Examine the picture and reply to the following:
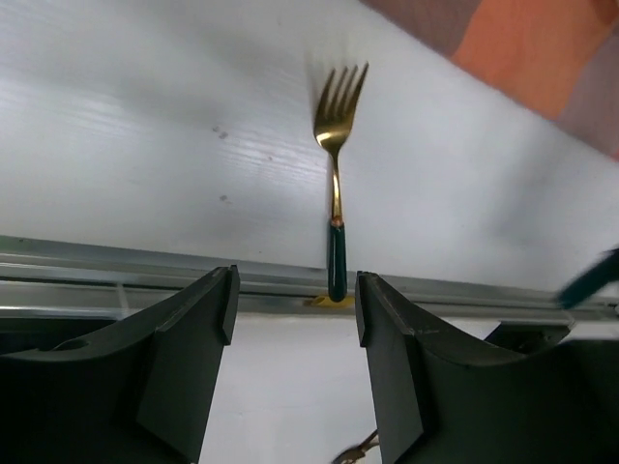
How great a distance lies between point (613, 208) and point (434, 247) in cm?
22.1

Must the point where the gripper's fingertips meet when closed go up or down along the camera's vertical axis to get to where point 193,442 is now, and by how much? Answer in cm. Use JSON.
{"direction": "down", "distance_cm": 4.1}

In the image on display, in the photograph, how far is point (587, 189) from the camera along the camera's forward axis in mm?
349

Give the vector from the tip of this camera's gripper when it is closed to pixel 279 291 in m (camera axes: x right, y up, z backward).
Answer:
(-0.017, -0.026, -0.140)

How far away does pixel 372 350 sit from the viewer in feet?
0.387

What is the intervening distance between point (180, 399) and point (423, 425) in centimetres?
5.9

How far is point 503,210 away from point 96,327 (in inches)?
12.79

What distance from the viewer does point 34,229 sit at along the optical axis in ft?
0.628

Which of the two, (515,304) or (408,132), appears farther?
(515,304)

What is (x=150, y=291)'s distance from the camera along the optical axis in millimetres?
247

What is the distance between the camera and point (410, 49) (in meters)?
0.200

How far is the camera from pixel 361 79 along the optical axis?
201 millimetres

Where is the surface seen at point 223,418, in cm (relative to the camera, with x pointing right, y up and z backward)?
(-8.5, -18.2, -37.5)

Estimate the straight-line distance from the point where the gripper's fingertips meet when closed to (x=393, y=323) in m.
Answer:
0.064

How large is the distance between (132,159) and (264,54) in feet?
0.268

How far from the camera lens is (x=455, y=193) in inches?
11.31

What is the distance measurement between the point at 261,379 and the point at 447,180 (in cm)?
23.9

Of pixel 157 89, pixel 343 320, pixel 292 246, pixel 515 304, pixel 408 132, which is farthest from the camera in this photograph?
pixel 515 304

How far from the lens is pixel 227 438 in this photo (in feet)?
1.343

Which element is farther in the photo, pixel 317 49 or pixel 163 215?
pixel 163 215

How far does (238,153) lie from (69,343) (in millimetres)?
144

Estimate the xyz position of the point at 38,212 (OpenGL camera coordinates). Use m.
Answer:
(-0.135, 0.012, -0.186)

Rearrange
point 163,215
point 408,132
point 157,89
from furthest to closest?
point 408,132 → point 163,215 → point 157,89

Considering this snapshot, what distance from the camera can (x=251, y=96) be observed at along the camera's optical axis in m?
0.187

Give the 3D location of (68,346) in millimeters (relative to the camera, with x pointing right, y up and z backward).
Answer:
(-47, -22, -74)

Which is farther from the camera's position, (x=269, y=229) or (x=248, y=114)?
(x=269, y=229)

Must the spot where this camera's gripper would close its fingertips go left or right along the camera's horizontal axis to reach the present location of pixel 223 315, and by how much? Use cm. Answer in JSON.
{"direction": "left", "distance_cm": 2.5}
